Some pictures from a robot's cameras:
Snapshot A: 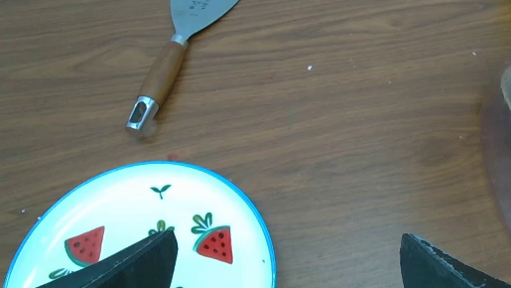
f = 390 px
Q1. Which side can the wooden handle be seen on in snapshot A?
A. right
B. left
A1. B

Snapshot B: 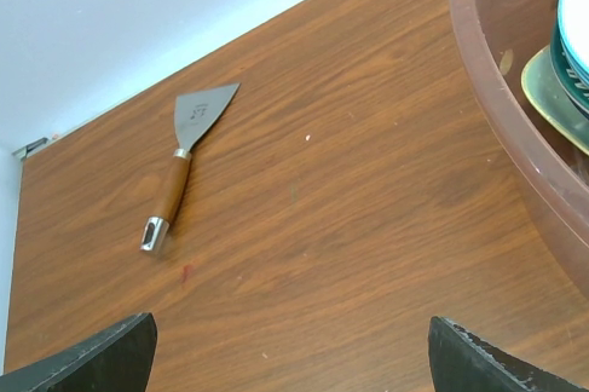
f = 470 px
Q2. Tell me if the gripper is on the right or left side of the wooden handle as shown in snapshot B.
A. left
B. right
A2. B

